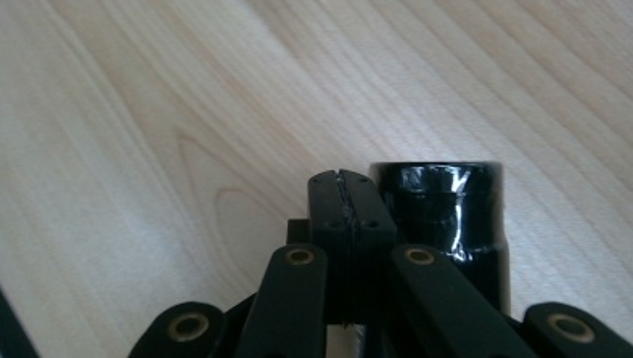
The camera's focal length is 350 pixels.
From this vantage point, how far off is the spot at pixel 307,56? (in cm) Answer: 13.9 centimetres, roughly.
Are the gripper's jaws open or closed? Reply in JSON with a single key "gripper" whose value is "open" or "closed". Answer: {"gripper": "closed"}
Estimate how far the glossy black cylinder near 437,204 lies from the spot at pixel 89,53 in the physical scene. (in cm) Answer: Around 15.7 centimetres.
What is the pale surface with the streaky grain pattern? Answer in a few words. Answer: A wood-grain tabletop or floor
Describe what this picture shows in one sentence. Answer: A black robot gripper is seen over a light wood-grain surface, with a shiny black cylindrical object beside its fingertips.
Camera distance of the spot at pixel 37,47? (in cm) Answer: I'd say 15.4 centimetres.
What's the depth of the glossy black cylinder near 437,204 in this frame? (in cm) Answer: About 9.2 centimetres from the camera.
